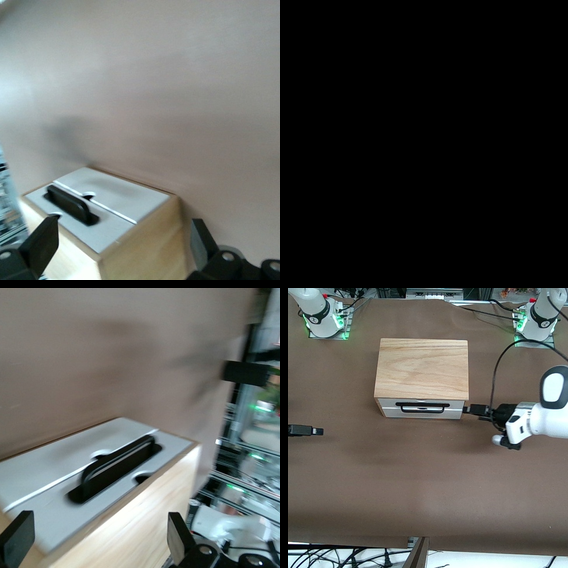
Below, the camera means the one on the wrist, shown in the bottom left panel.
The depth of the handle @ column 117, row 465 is 32 centimeters.
